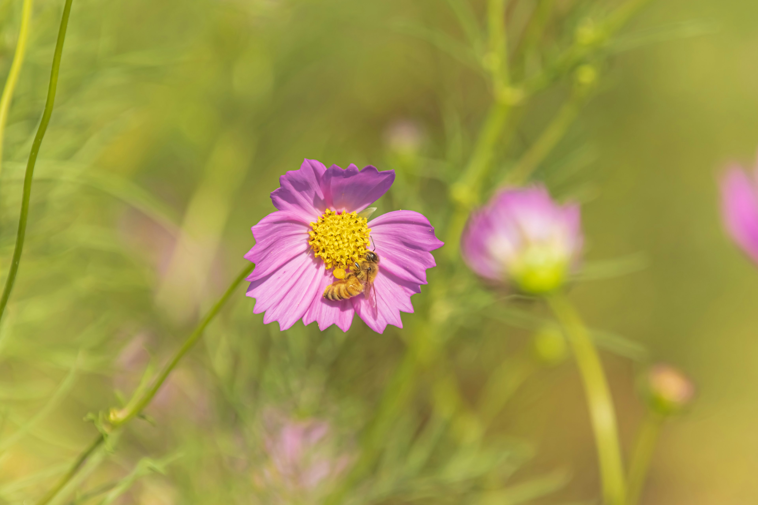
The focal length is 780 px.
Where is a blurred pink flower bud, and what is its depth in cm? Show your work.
Pixel: (524, 240)
Edge pixels: (462, 237), (582, 241)
Size in the image = √((582 − 462)² + (241 − 237)²) = 120 px
Real size ≈ 3.7 cm
Distance = focal length × real size / size in the image = 780 × 3.7 / 120 = 24.1 cm
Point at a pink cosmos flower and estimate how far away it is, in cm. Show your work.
Pixel: (336, 247)
Edge pixels: (245, 257), (440, 241)
Size in the image = √((440 − 245)² + (257 − 241)²) = 196 px
Real size ≈ 4.6 cm
Distance = focal length × real size / size in the image = 780 × 4.6 / 196 = 18.3 cm
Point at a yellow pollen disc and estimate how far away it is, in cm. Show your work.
Pixel: (340, 239)
Edge pixels: (324, 263), (356, 213)
Size in the image = √((356 − 324)² + (263 − 213)²) = 59 px
Real size ≈ 1.4 cm
Distance = focal length × real size / size in the image = 780 × 1.4 / 59 = 18.5 cm
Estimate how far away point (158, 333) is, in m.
0.33
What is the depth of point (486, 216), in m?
0.25
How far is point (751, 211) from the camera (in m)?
0.27
